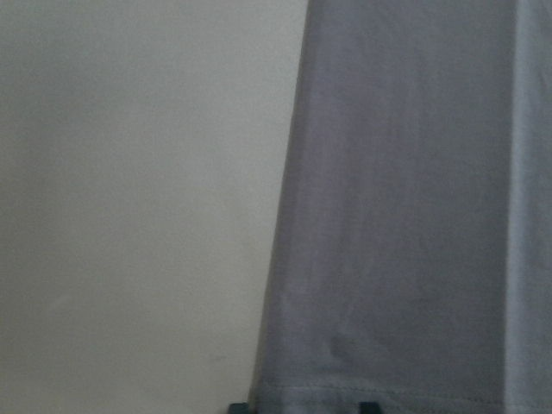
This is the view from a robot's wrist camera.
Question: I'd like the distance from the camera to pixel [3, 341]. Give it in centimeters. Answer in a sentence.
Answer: The range from the camera to pixel [3, 341] is 14 cm.

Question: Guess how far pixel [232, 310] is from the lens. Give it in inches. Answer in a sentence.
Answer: In camera coordinates, pixel [232, 310] has a depth of 6 in.

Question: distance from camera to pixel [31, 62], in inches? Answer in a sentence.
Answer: In this image, the depth of pixel [31, 62] is roughly 6 in.

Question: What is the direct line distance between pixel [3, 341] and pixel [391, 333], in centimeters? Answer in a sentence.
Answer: The 3D distance between pixel [3, 341] and pixel [391, 333] comes to 15 cm.

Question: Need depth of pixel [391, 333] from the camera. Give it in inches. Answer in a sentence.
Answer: Along the camera's viewing axis, pixel [391, 333] is 7 in out.

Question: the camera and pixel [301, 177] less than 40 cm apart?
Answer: yes

